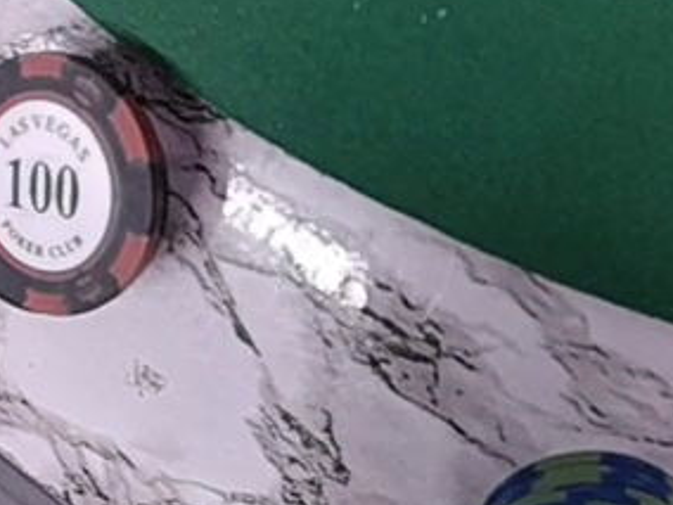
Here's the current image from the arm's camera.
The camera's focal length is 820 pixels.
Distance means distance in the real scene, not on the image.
Question: What's the spatial distance between pixel 662,411 and pixel 283,449?
Answer: 61 mm

Question: Give me the direct distance from pixel 24,96 to pixel 197,231.
Answer: 34 mm

Question: What distance separates pixel 591,392 from pixel 444,269?
Answer: 28 mm

Question: how far away is pixel 662,411 from the camera in this shot
Answer: 112 mm

Question: Is pixel 591,392 at less than 200 mm from the camera? Yes or no?
Answer: Yes

